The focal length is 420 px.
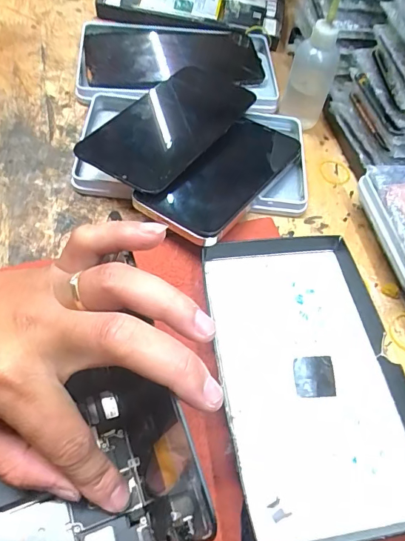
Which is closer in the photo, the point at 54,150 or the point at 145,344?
the point at 145,344

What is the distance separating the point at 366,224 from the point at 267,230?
0.08m

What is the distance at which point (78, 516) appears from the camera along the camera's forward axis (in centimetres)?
20.3

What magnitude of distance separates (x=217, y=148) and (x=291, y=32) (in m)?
0.18

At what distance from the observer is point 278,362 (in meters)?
0.26

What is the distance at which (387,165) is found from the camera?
30.2cm

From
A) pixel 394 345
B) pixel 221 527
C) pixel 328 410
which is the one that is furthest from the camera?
pixel 394 345

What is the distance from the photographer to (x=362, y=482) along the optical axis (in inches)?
8.57

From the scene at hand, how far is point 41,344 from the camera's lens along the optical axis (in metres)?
0.18

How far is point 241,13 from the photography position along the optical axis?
1.468 ft

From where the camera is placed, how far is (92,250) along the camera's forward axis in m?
0.20

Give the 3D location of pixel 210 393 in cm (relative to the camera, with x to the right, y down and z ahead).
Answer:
(0.3, 5.1, 17.0)

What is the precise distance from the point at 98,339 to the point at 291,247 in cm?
17.5

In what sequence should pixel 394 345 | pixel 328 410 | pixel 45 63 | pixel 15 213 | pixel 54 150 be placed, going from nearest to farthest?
pixel 328 410, pixel 394 345, pixel 15 213, pixel 54 150, pixel 45 63

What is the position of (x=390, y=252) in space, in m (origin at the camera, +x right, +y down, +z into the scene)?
(0.132, -0.013, 0.287)

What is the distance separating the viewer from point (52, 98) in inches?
14.65

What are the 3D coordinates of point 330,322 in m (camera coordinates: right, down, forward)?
(0.085, 0.035, 0.271)

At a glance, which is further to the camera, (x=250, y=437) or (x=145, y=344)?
(x=250, y=437)

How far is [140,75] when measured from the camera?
0.38 m

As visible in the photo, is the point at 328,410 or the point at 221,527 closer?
the point at 221,527

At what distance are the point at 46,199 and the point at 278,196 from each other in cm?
17.5

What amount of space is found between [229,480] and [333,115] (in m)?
0.31

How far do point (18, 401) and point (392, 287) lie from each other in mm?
252
